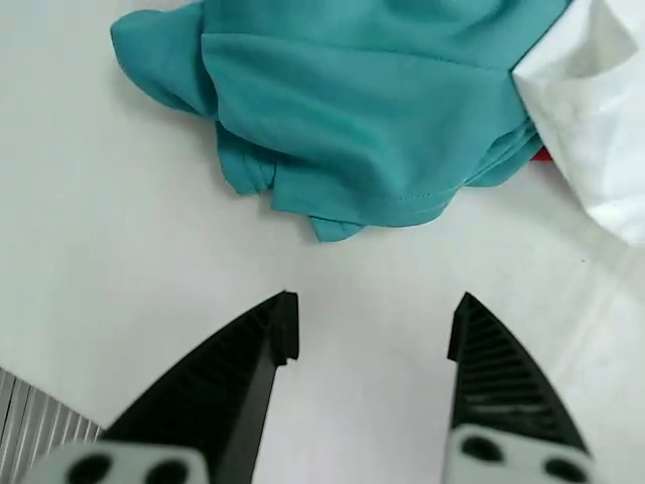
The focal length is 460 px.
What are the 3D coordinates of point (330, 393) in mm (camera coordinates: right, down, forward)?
(8, 73, 214)

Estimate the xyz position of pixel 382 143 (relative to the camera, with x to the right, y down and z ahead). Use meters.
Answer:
(0.026, -0.034, 0.169)

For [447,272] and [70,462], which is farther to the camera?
[447,272]

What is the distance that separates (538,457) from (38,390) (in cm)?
26.7

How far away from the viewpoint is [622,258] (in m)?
0.18

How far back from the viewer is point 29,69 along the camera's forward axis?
239mm

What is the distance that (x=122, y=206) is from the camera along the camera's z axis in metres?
0.23

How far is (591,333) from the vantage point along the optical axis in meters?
0.18

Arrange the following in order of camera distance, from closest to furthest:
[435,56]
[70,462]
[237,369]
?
[70,462]
[237,369]
[435,56]

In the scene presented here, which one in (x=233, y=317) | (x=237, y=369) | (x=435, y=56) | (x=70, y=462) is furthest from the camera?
(x=233, y=317)

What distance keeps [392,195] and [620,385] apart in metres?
0.12

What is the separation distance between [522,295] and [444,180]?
0.203ft

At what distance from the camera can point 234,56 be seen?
0.569 feet

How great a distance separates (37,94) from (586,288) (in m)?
0.28

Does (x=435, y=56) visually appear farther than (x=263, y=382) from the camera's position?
Yes

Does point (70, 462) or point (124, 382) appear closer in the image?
point (70, 462)

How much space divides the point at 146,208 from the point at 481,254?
6.27 inches

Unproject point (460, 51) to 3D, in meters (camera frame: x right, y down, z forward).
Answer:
(0.050, -0.062, 0.154)

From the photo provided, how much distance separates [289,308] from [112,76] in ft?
0.55

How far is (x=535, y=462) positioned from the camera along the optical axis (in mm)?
72

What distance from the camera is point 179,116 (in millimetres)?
222

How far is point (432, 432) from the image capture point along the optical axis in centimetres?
20.3

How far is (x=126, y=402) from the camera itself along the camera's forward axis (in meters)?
0.24
